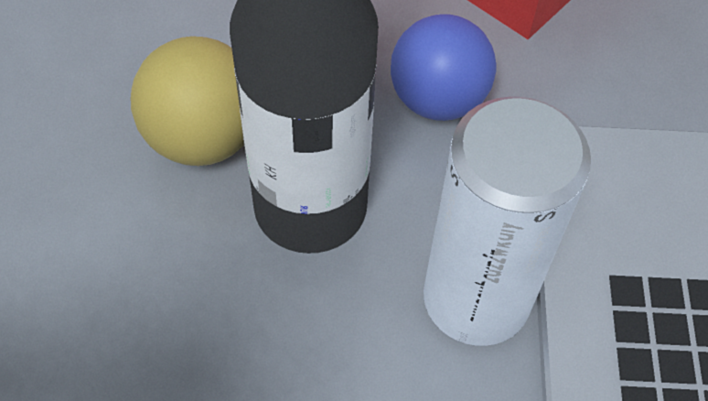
Looking at this photo, what's the depth of the can @ <502, 216>?
A: 35.1 cm B: 25.0 cm C: 17.8 cm D: 49.4 cm
A
Which one is closer up, the point at <310, 87> or the ball @ <443, 67>?
A: the point at <310, 87> B: the ball @ <443, 67>
A
how far away is the point at <556, 289> from the camera in this shot
A: 46.2 cm B: 73.7 cm
A
Please verify whether the lens is less than 30 cm from the point at <626, 226>.
A: Yes B: No
B
I want to know how far the point at <297, 112> is from the camera.
A: 38.1 cm B: 18.5 cm
A
Could you estimate how far the point at <374, 162> is from the camera?
A: 234.9 cm B: 24.0 cm C: 51.3 cm D: 109.7 cm
C
